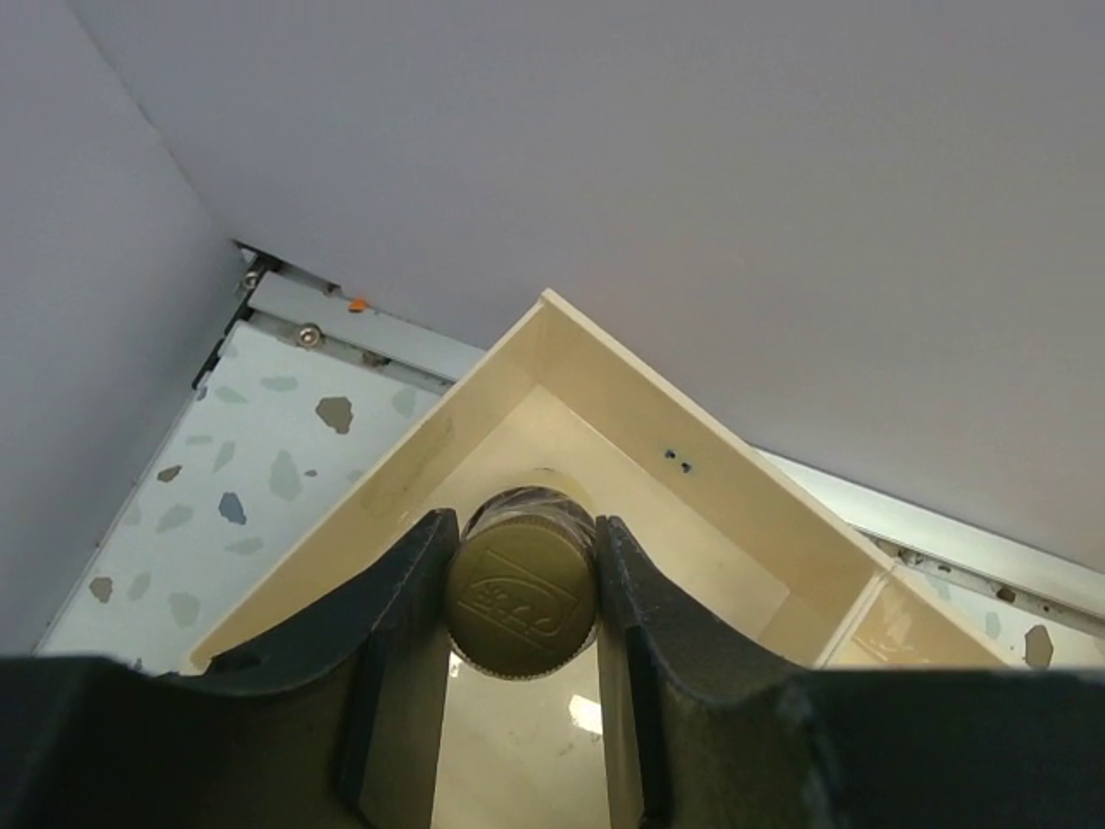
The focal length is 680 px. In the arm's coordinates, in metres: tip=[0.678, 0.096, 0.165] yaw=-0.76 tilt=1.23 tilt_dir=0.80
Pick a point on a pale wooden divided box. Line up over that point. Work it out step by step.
Pale wooden divided box: at (558, 398)
Spot straight below the gripper: (526, 531)
Offset right in the image ≈ 0.014 m
Offset up in the image ≈ 0.092 m
Image right, in the arm's axes = (cos(yaw), sin(yaw)) = (cos(-0.76), sin(-0.76)) = (0.725, -0.689)
Image up, in the arm's axes = (-sin(yaw), cos(yaw)) = (0.689, 0.725)
Move = offset right × image right + offset up × image up = 0.014 × (0.725, -0.689) + 0.092 × (0.689, 0.725) = (0.074, 0.057) m
New position = tip + move = (0.678, 0.096) + (0.074, 0.057) = (0.752, 0.153) m
Length of the move = √(0.074² + 0.057²) = 0.093 m
Lined up to begin with (within 0.02 m)? 0.093 ≥ 0.02, so no
